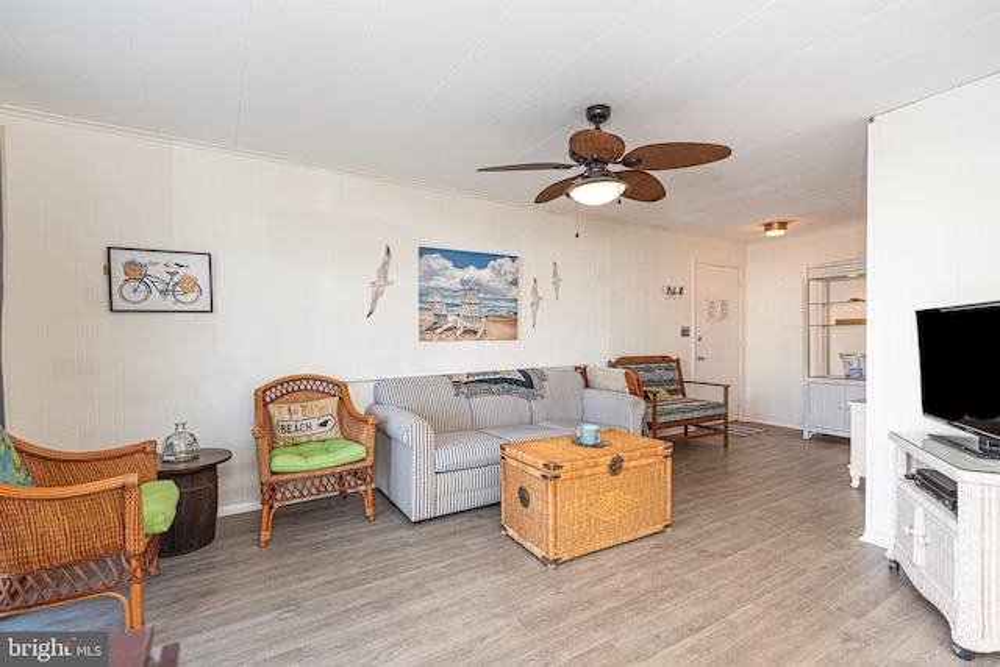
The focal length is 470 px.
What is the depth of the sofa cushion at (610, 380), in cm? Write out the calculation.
Edge pixels: (586, 378), (627, 383)
Physical size ≈ 39.3 cm
Size in pixels = √((627 - 586)² + (383 - 378)²) = 41 px
Depth = focal length × physical size / size in pixels = 470 × 39.3 / 41 = 450.5 cm
